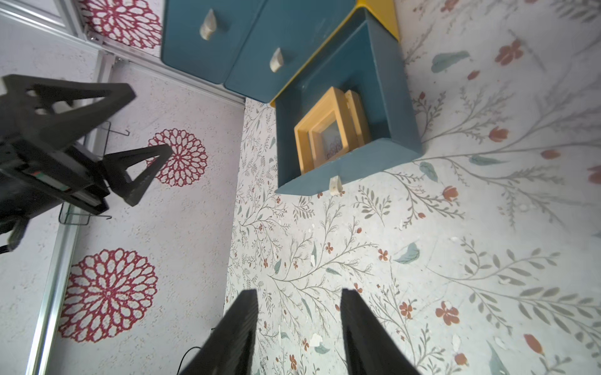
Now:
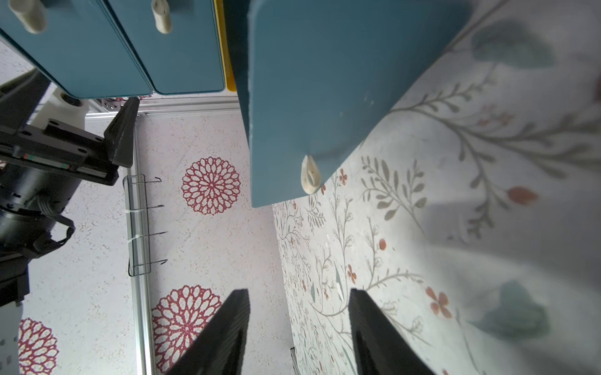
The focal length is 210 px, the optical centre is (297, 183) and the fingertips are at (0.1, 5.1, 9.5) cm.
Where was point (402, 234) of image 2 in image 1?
[372, 225]
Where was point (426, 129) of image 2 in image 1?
[397, 184]
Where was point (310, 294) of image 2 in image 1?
[272, 268]
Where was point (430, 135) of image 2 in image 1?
[398, 187]
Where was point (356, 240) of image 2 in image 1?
[340, 228]
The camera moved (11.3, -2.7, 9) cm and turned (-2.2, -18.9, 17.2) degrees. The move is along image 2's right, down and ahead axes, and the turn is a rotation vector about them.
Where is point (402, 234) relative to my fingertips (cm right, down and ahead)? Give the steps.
In image 1: (372, 225)
Lens distortion: small
Without the rotation = (372, 225) rotated by (2.2, 18.9, -17.2) degrees = (473, 184)
Disparity in x = 473 - 402 = 71 px
Pixels from centre = 473 - 297 = 176 px
Depth = (focal length * move right - pixels from centre * move ahead) / disparity = (210 * 11.3 - 176 * 9) / 71 = (2373 - 1584) / 71 = 789 / 71 = 11.1 cm
Right of the camera ≈ 5.5 cm
Down from the camera ≈ 2.5 cm
From the fingertips = (right, down, depth) - fingertips = (5.5, 2.5, 11.1) - (0.1, 5.1, 9.5) = (5.4, -2.6, 1.6) cm
Is that point where the fingertips would close? no
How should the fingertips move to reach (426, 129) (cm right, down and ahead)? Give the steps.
In image 1: (397, 184)
Lens distortion: small
Without the rotation = (397, 184) rotated by (2.2, 18.9, -17.2) degrees = (495, 126)
Disparity in x = 495 - 426 = 69 px
Pixels from centre = 495 - 297 = 198 px
Depth = (focal length * move right - pixels from centre * move ahead) / disparity = (210 * 11.3 - 198 * 9) / 69 = (2373 - 1782) / 69 = 591 / 69 = 8.6 cm
Right of the camera = (x - centre x) * depth / focal length = (426 - 297) * 8.6 / 210 = 5.3 cm
Down from the camera = (y - centre y) * depth / focal length = (129 - 183) * 8.6 / 210 = -2.2 cm
From the fingertips = (right, down, depth) - fingertips = (5.3, -2.2, 8.6) - (0.1, 5.1, 9.5) = (5.2, -7.3, -0.9) cm
Is that point where the fingertips would close? no
